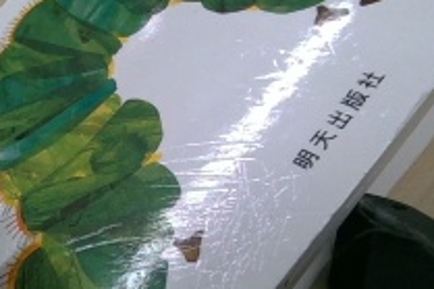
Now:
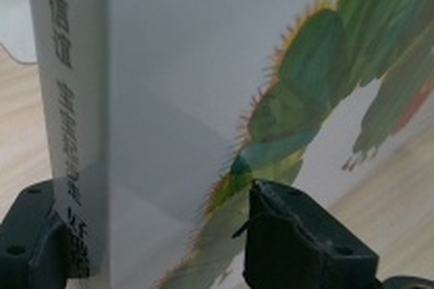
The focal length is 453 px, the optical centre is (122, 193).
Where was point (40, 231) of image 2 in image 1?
on the gripper
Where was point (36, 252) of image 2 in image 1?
on the gripper
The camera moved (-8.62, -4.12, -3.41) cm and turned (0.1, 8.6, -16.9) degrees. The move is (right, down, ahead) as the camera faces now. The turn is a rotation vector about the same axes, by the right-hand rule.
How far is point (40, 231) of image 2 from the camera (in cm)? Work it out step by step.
Same point in image 1: it moves with the camera, so can't triangulate
Depth by eye: about 8.0 cm
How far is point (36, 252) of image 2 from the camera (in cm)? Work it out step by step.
Same point in image 1: it moves with the camera, so can't triangulate
Depth by eye: about 7.5 cm
